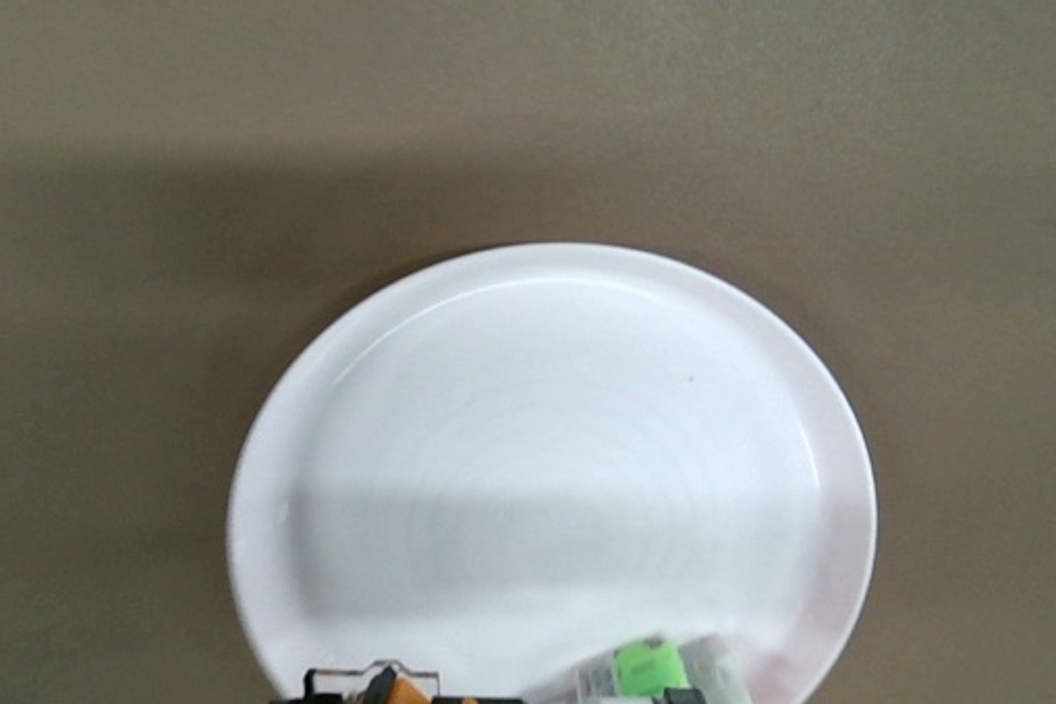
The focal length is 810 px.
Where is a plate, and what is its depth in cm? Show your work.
Pixel: (552, 455)
Endpoints: (246, 444), (873, 525)
Size in pixels = sqrt((873 - 246)^2 + (525 - 444)^2) = 632 px
Real size ≈ 17.7 cm
Depth = focal length * real size / size in pixels = 810 * 17.7 / 632 = 22.7 cm
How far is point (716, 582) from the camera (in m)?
0.25
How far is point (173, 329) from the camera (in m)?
0.22
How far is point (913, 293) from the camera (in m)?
0.22
